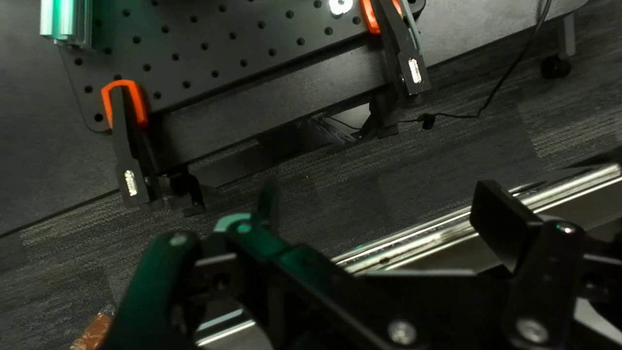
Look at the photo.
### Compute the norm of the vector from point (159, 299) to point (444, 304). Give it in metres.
0.07 metres

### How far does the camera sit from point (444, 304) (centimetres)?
8 centimetres

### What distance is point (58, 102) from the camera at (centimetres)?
31 centimetres

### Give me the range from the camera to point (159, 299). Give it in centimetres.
8 centimetres

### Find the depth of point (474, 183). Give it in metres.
1.05 metres

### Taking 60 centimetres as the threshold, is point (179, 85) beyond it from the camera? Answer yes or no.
No

